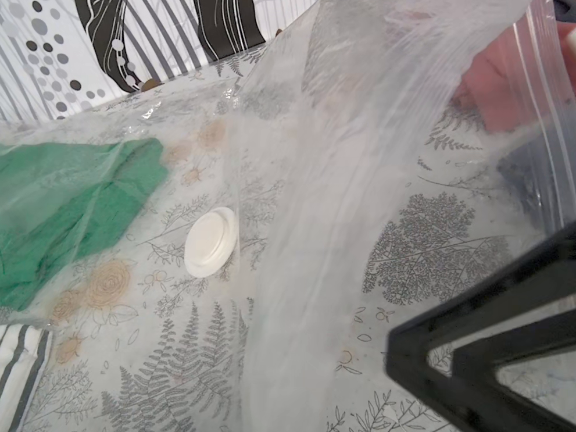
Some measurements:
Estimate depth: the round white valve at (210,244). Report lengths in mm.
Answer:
Approximately 326mm.
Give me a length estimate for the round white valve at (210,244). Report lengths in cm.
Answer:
6.3cm.
